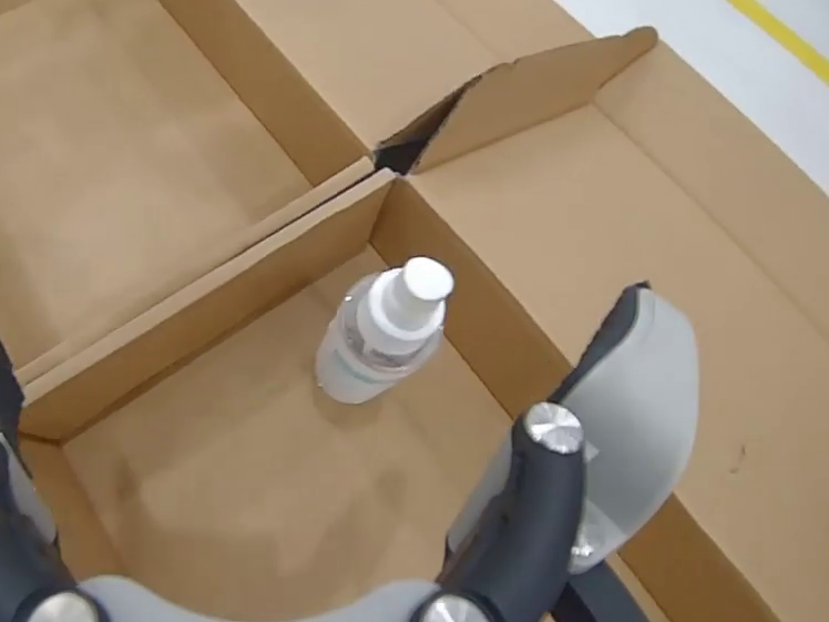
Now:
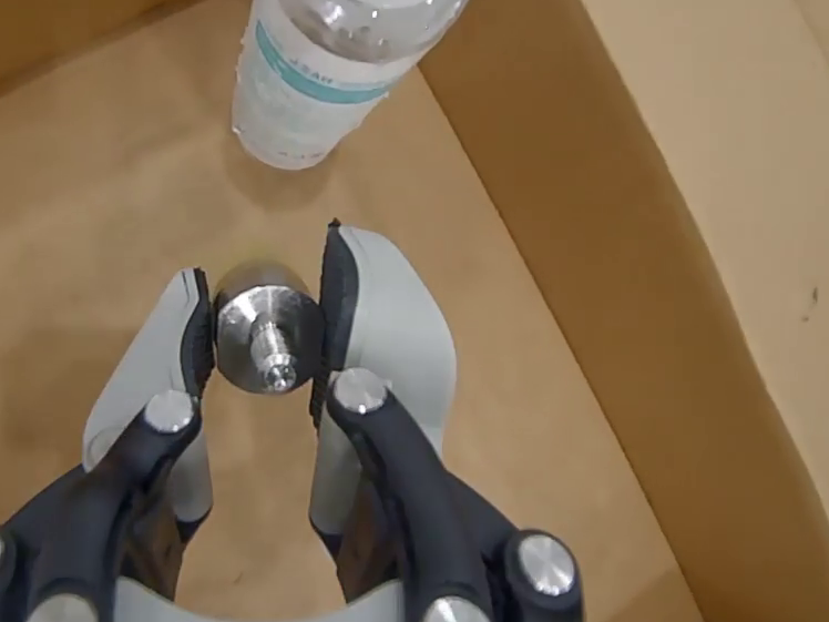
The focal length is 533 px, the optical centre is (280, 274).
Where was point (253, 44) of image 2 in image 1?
[327, 350]
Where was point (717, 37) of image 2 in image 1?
[626, 277]
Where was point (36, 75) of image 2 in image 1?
[192, 360]
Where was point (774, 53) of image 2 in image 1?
[686, 266]
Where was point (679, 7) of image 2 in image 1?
[591, 268]
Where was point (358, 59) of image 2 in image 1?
[388, 370]
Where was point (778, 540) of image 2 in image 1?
out of view
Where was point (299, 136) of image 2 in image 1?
[361, 392]
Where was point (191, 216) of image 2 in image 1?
[295, 440]
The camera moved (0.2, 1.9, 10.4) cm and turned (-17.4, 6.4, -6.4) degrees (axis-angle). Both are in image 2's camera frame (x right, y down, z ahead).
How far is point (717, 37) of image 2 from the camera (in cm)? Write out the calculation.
Same point in image 1: (626, 277)
Lens distortion: too large to triangulate
Estimated depth: about 16.9 cm
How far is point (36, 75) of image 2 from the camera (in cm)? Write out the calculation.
Same point in image 1: (192, 360)
Lens distortion: small
With the camera's turn undone = (192, 360) rotated by (17.4, -6.4, 6.4) degrees = (129, 183)
Disparity in y = 183 - 75 = 108 px
Pixels from centre = 183 - 274 = -91 px
Depth = (focal length * move down - pixels from centre * move ahead) / disparity = (533 * 1.9 - (-91) * 10.4) / 108 = (1012.7 - (-946.4)) / 108 = 1959.1 / 108 = 18.1 cm
